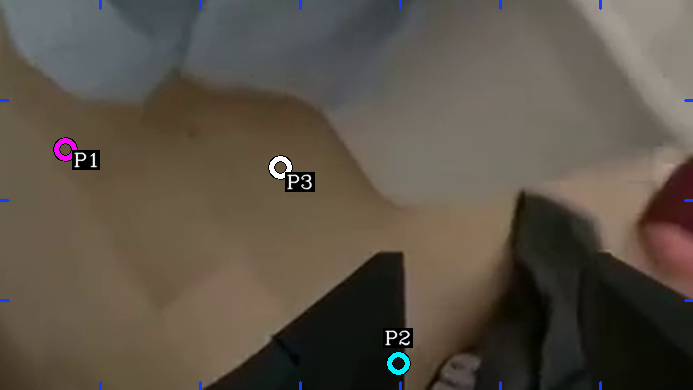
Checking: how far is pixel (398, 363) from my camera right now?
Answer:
3.7 in
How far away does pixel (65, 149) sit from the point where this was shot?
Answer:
12.8 in
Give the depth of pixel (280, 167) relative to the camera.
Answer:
13.8 in
